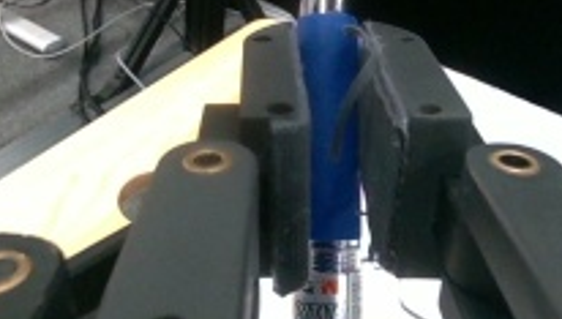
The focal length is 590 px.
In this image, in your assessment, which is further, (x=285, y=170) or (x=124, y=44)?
(x=124, y=44)

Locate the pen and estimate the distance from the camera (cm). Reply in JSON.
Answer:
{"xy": [331, 214], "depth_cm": 10.1}

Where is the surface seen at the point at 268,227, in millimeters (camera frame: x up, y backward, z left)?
(-10, -86, 2)

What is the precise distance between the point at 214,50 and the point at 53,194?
0.205 metres

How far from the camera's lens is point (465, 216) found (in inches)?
3.04

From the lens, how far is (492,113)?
45.8 cm

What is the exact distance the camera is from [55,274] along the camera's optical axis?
63 mm

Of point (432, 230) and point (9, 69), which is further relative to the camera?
point (9, 69)

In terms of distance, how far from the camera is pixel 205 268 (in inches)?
2.40

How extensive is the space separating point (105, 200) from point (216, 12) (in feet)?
4.010

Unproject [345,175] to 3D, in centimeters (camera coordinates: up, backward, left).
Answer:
(-0.3, -10.1, -1.1)

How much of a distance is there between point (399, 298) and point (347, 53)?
9.27 inches

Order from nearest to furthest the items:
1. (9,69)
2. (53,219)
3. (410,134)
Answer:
(410,134) < (53,219) < (9,69)

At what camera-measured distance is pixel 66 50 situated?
157.6cm

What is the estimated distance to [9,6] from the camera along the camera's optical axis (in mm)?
1674

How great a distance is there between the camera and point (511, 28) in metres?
1.219

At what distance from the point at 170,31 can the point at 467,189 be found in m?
1.712

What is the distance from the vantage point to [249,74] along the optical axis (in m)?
0.095
